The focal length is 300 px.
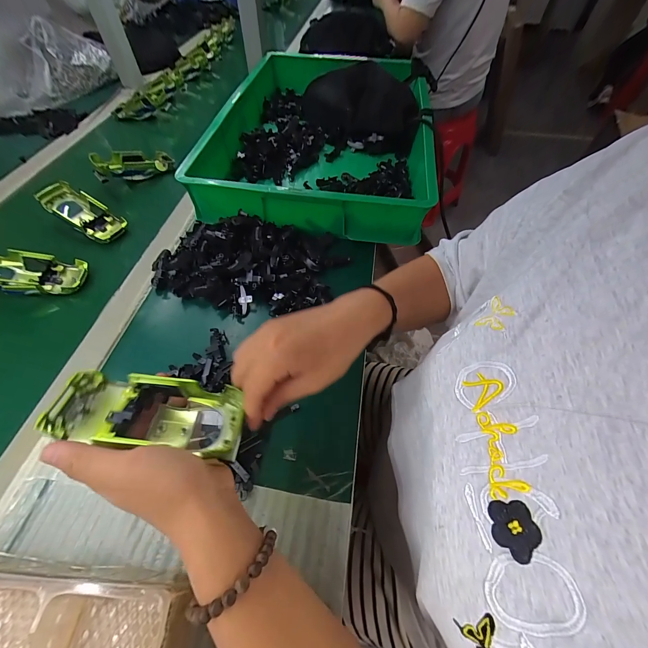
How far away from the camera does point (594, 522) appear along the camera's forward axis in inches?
5.44

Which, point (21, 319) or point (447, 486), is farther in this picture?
point (21, 319)

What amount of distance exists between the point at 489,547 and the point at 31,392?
2.809ft

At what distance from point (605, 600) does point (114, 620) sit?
0.306 meters

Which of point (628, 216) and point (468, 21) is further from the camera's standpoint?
point (468, 21)

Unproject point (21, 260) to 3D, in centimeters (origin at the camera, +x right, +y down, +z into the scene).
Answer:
(-41.1, -8.6, 41.4)

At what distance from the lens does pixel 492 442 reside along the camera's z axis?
0.195 metres

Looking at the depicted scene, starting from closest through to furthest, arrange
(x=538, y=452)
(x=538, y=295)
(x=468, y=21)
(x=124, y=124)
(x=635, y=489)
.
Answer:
1. (x=635, y=489)
2. (x=538, y=452)
3. (x=538, y=295)
4. (x=124, y=124)
5. (x=468, y=21)

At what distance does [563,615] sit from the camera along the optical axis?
0.134 metres

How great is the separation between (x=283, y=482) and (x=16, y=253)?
0.465 m

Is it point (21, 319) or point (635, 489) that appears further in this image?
point (21, 319)

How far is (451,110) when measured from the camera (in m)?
1.269

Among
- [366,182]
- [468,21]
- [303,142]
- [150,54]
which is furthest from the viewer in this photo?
[468,21]

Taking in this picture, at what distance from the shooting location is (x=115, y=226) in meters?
0.484

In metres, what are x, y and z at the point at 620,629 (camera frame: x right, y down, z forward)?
(0.118, 0.122, 0.121)

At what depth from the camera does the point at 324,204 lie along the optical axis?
16.43 inches

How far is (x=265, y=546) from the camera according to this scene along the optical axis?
0.654 feet

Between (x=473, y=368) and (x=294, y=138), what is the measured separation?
21.74 inches

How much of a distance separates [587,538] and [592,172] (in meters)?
0.224

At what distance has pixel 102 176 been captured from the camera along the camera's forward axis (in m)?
0.515

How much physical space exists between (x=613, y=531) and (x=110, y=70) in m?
1.170

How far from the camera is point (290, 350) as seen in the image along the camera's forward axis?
0.221 meters

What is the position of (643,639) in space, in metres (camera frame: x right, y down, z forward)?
(0.121, 0.120, 0.115)
